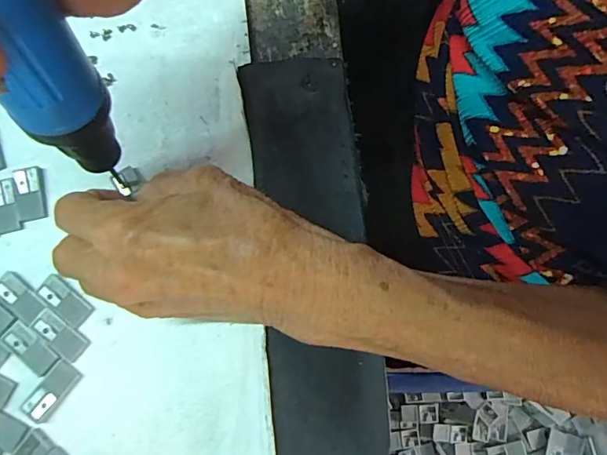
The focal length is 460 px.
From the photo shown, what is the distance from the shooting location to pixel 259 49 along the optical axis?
260 millimetres

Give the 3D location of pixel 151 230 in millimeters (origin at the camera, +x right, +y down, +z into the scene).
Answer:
(-56, 1, 169)

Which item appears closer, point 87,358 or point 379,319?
point 379,319

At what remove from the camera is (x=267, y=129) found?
236mm

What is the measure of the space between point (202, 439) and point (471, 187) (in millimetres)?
209

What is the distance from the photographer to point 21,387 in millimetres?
219

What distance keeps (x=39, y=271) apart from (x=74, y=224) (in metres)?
0.068

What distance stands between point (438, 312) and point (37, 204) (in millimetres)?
206

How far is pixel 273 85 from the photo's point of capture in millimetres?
242

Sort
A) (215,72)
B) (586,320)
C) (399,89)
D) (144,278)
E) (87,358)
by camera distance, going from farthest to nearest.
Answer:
(399,89) → (215,72) → (87,358) → (586,320) → (144,278)

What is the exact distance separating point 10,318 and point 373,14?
0.322 meters

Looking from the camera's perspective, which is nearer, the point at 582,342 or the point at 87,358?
the point at 582,342

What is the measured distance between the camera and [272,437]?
198mm

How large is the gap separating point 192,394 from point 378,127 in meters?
0.261

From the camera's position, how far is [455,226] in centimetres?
31.2

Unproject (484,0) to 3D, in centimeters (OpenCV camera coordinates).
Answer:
(9.6, -12.0, 24.2)

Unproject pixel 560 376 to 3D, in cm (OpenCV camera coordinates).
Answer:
(10.4, 6.0, 18.7)

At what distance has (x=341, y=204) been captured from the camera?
22.9 cm

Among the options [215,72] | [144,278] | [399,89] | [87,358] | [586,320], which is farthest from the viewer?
[399,89]

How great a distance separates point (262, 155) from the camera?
0.763 feet

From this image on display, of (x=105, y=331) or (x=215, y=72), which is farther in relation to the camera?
(x=215, y=72)

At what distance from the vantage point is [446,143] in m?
0.291

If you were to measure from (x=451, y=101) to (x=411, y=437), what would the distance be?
0.823ft
